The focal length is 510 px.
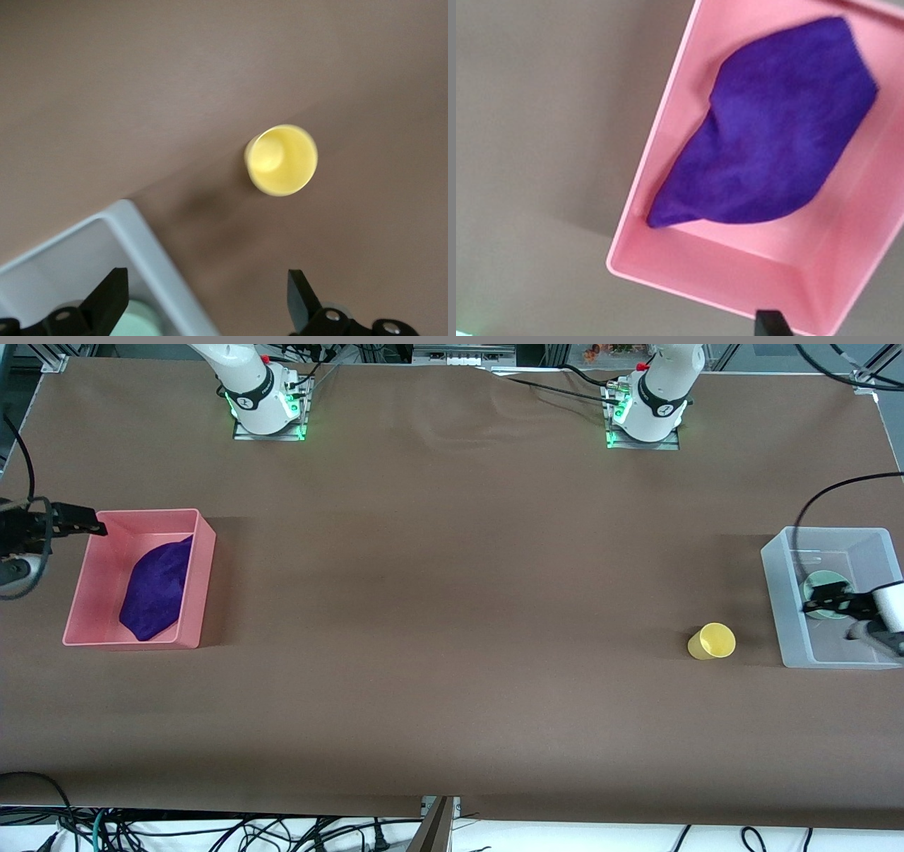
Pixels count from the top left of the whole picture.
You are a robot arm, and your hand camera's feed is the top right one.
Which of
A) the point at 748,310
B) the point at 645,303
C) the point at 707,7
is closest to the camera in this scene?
the point at 707,7

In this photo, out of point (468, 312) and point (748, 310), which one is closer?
point (748, 310)

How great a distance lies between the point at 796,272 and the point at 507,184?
350 millimetres

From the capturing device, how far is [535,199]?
0.59m

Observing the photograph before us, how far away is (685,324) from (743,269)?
0.14 meters

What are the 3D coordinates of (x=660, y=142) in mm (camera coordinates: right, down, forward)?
(-22, -28, 554)

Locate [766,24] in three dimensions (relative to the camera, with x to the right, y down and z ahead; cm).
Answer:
(8.3, -13.9, 49.4)

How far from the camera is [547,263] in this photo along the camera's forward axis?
2.088 ft

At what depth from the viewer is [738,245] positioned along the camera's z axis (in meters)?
0.61

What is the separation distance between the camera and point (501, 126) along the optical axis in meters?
0.55

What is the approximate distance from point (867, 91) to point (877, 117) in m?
0.04

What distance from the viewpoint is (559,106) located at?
541 millimetres

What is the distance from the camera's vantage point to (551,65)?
521 mm

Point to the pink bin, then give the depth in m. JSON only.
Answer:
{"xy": [745, 273], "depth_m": 0.582}

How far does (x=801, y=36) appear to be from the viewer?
483mm

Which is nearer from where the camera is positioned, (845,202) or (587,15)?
(587,15)

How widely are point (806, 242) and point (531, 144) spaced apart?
33.2 centimetres

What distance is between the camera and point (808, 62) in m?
0.49
